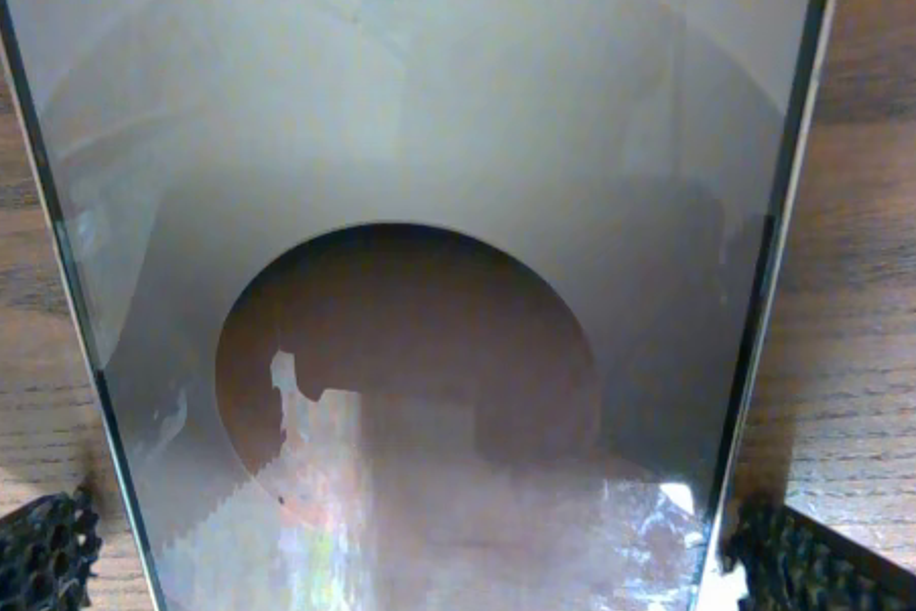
How big a vertical shift, in the gripper's own frame, aims the gripper at the phone @ [409, 244]? Reply in plain English.
Moving 4.5 centimetres up aligns it.
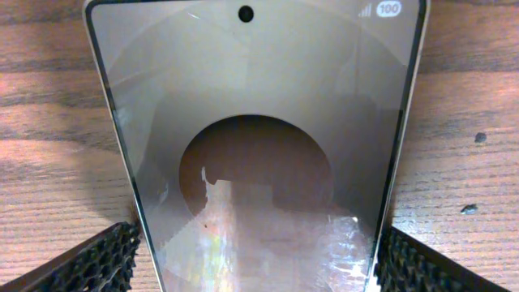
How big a vertical shift, in the gripper's own frame, aims the gripper at the phone? Reply in plain English.
Moving 3.2 centimetres up aligns it.
